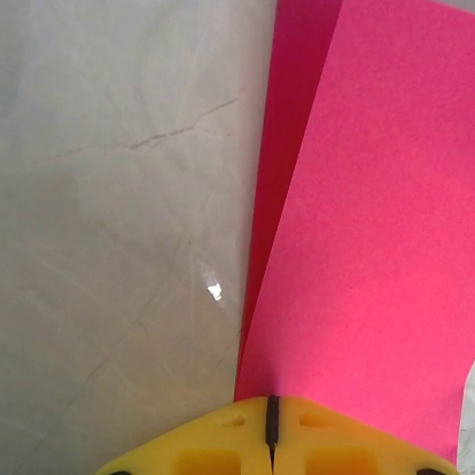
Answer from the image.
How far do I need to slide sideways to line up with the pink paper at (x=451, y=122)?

For the pink paper at (x=451, y=122): 0.036 meters to the right.

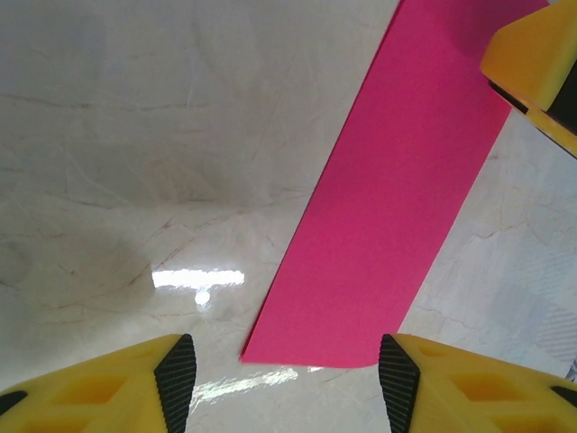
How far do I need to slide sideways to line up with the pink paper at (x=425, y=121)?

For the pink paper at (x=425, y=121): 0.058 meters to the right.

